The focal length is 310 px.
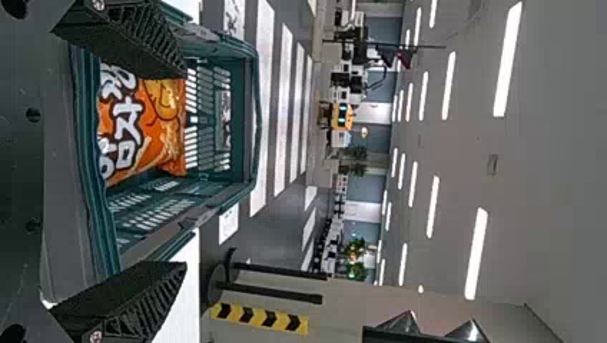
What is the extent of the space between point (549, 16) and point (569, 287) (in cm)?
242.3

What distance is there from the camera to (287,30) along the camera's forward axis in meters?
4.021

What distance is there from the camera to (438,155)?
20.256 ft

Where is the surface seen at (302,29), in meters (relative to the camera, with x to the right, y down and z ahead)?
(-0.014, -2.279, 4.995)

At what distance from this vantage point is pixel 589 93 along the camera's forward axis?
7.510 ft

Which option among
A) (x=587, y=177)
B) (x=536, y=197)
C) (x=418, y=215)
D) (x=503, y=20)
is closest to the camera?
(x=587, y=177)

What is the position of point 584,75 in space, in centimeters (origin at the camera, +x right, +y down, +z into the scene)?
(214.9, -72.9, 235.3)

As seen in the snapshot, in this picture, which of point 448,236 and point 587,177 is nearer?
point 587,177

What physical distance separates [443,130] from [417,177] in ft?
7.082

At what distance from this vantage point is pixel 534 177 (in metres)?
2.863

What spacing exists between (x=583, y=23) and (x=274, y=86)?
2844 millimetres

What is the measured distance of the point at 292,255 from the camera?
603.9 centimetres

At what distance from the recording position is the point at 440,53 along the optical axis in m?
6.736

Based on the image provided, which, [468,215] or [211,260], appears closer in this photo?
[211,260]

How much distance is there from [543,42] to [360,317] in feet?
10.051

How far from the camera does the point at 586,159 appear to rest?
2.255m

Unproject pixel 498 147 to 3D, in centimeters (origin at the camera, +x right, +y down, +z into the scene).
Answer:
(229.5, -26.1, 362.3)

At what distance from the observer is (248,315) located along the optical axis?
2425 mm

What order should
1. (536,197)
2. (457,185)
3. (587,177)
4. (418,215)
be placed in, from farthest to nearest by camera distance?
(418,215) → (457,185) → (536,197) → (587,177)

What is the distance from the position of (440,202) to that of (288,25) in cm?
411.0

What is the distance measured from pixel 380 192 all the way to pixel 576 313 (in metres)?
11.151

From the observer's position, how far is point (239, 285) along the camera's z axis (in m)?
2.441

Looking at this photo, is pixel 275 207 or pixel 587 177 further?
pixel 275 207
